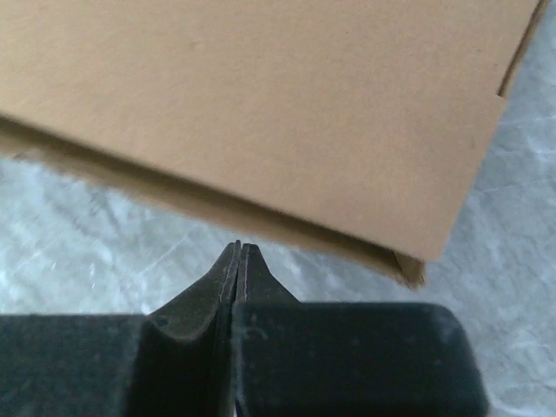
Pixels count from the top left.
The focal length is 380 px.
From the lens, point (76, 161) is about 0.136 m away.
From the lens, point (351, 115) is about 0.128 m away.
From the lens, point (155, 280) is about 0.200 m away.
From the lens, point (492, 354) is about 0.213 m away.
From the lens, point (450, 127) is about 0.130 m away.
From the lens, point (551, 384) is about 0.217 m away.
